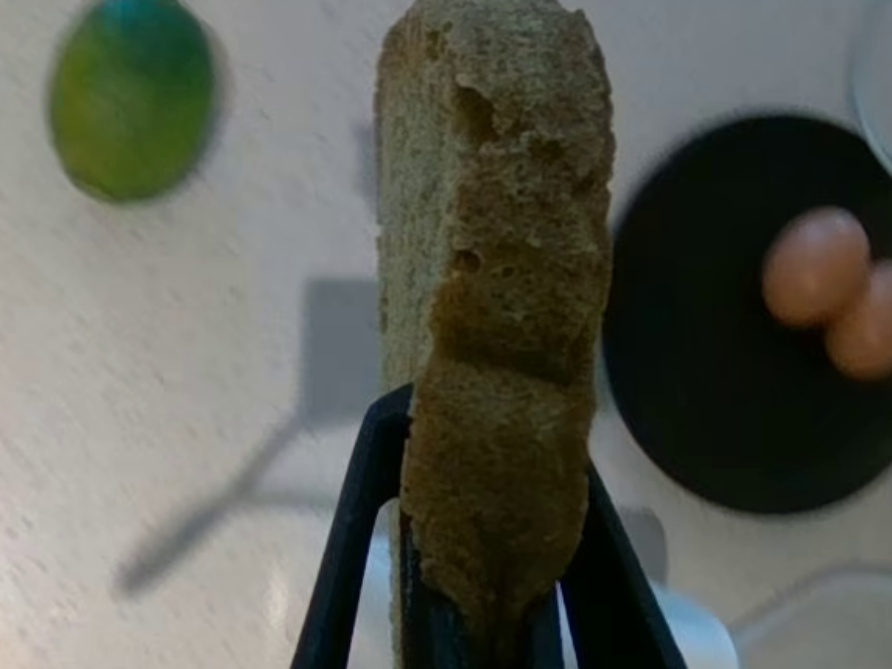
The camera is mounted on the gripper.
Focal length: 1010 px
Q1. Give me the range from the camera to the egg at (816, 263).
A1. ~0.450 meters

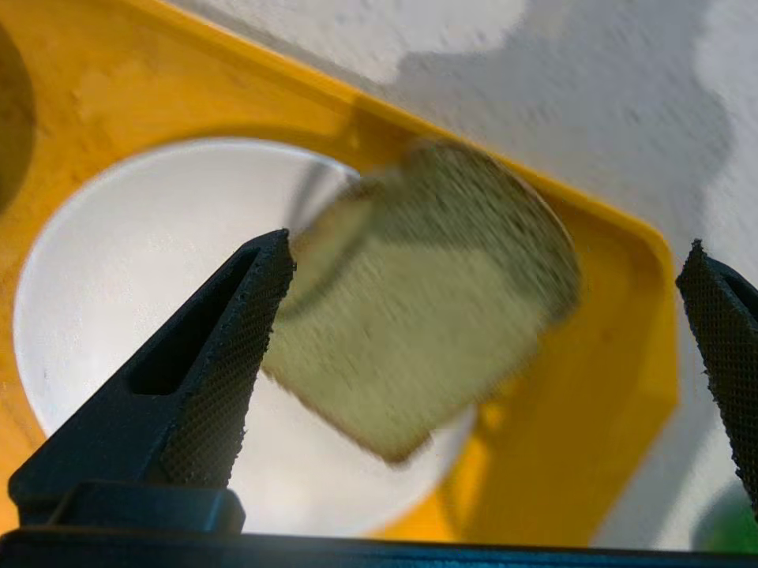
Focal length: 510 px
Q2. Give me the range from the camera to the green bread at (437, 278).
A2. ~0.205 meters

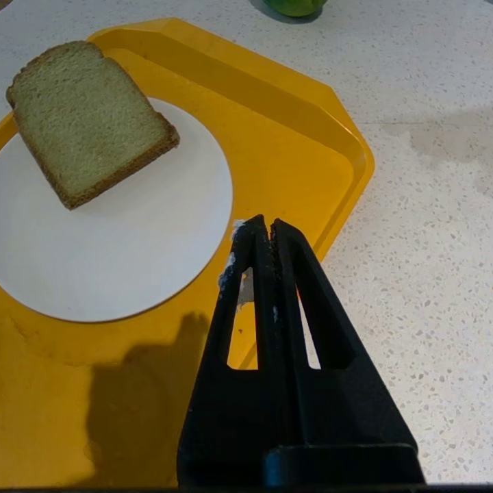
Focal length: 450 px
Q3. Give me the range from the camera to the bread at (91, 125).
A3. ~0.356 meters

